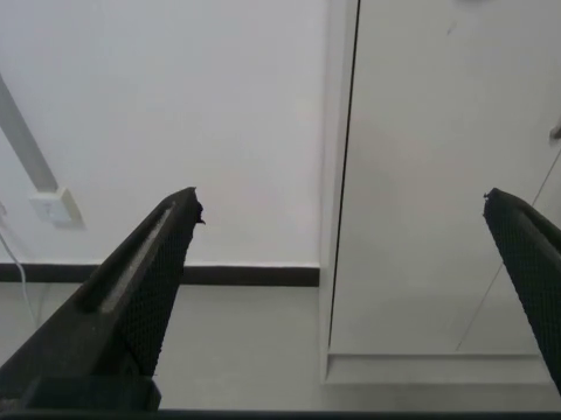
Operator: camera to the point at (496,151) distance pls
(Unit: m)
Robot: Close to 0.370 meters.
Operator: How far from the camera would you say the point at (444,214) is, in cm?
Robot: 42.6 centimeters.
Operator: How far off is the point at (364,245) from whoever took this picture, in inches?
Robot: Estimated at 18.1 inches.
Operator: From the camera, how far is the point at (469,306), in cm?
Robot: About 54.8 centimeters.
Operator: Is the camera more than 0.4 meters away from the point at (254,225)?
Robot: yes
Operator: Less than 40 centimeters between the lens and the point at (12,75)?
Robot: no
